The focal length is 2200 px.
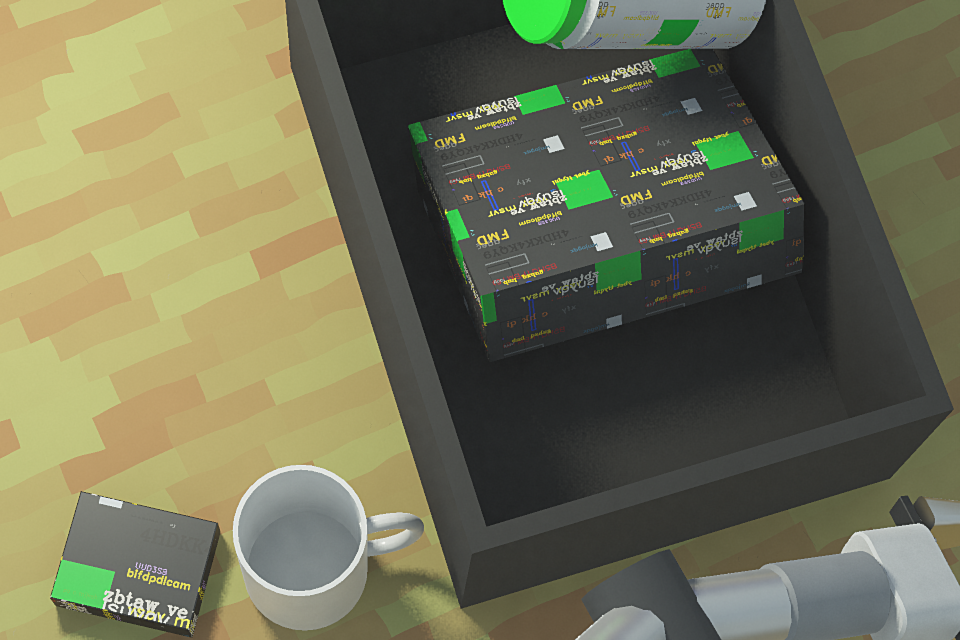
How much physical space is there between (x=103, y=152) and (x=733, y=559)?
510 millimetres

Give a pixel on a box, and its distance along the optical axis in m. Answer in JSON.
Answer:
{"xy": [606, 201], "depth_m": 1.400}

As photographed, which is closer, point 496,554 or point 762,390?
point 496,554

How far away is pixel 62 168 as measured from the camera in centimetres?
150.7

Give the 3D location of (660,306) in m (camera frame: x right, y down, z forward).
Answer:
(0.116, -0.009, 1.411)

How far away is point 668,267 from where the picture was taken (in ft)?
4.551

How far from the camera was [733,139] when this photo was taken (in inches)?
56.22

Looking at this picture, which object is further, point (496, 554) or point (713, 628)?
point (496, 554)

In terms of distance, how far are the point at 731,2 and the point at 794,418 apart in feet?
0.949

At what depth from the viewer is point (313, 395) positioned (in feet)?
4.807

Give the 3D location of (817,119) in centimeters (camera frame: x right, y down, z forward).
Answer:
(20.9, -12.4, 136.2)

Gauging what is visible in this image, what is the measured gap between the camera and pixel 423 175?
145.8 centimetres

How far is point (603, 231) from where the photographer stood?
1.382m

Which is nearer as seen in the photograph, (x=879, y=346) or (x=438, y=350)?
(x=879, y=346)

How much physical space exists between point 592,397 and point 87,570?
13.77 inches

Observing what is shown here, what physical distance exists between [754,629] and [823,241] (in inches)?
14.51

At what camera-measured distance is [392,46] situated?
1.528 m

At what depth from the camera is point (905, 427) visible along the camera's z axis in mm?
1311
